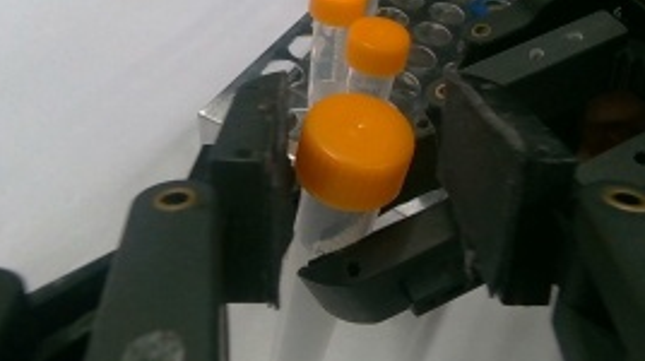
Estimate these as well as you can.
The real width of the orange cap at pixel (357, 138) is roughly 21 millimeters.
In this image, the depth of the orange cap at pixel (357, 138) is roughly 102 millimeters.
